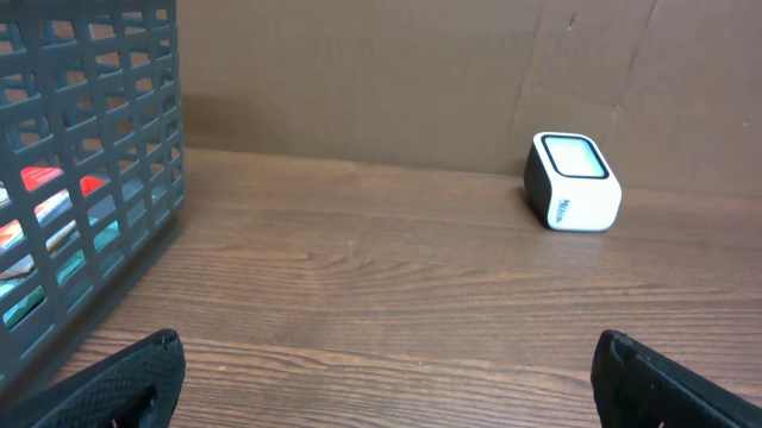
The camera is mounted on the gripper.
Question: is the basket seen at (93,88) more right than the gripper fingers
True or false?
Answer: false

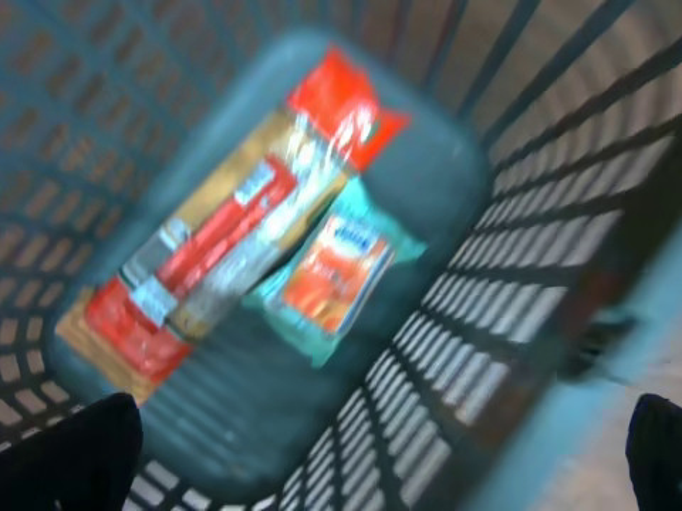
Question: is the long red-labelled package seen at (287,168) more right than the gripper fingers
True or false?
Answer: false

